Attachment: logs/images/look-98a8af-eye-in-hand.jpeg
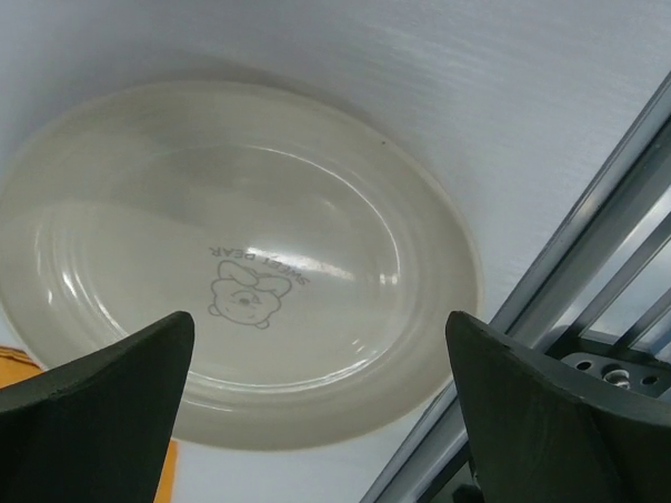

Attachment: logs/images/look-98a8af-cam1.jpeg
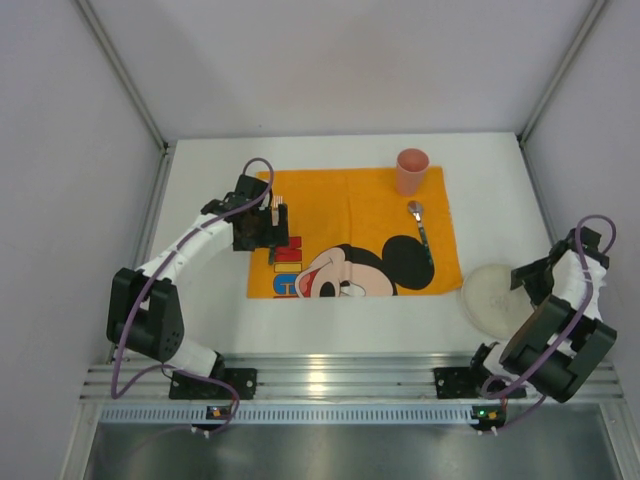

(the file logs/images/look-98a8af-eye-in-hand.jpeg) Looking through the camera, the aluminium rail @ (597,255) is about 20 centimetres away.
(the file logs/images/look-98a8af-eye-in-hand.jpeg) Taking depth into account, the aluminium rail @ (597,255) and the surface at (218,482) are 29 centimetres apart.
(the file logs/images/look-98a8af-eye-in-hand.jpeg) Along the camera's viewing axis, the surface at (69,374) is 9 centimetres out.
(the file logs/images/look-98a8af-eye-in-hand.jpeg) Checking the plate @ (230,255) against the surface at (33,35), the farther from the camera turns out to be the plate @ (230,255).
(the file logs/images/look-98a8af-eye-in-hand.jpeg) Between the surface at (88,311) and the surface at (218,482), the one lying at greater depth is the surface at (218,482).
